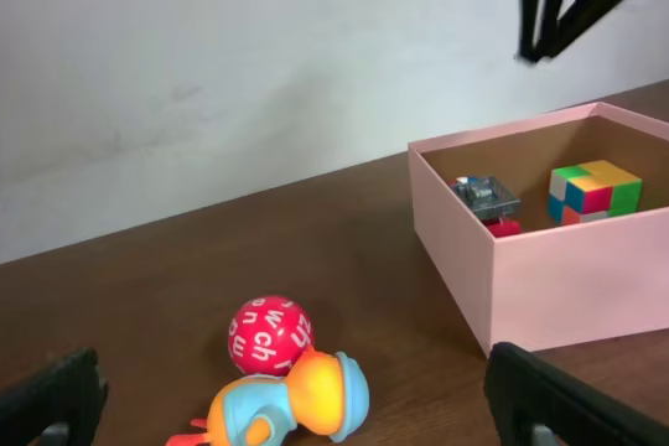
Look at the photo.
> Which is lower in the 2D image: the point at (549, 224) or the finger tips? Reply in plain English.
In the 2D image, the finger tips appear lower than the point at (549, 224).
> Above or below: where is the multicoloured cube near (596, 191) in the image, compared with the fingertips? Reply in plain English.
In the image, the multicoloured cube near (596, 191) is above the fingertips.
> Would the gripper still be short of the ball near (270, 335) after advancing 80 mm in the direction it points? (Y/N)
Y.
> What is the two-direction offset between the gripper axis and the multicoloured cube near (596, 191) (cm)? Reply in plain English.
The alignment correction needed for the multicoloured cube near (596, 191) in gripper coordinates is 25.5 cm right and 5.3 cm down.
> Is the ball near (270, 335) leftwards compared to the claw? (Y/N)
Y.
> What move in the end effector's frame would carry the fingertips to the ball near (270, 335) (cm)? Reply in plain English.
In the end effector's own frame, reaching the ball near (270, 335) takes a move of 2.0 cm left, 12.5 cm down and 15.2 cm forward.
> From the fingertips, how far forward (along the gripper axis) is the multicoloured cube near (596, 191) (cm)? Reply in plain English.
Ignoring sideways offset, the multicoloured cube near (596, 191) is ahead of the fingertips along the tool axis by 24.9 cm.
